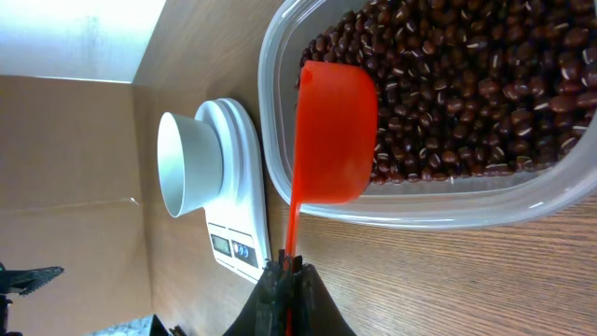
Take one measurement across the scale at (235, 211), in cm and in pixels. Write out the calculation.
True size ≈ 21.7 cm
Edge pixels: (224, 98), (242, 275)
Size in the image = √((242 − 224)² + (275 − 98)²) = 178 px
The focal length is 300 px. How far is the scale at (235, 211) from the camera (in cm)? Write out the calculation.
Depth = focal length × true size / size in the image = 300 × 21.7 / 178 = 36.6 cm
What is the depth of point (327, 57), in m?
0.171
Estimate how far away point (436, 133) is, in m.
0.134
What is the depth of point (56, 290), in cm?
92.0
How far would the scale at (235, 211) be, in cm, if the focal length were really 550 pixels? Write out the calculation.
Depth = focal length × true size / size in the image = 550 × 21.7 / 178 = 67.1 cm
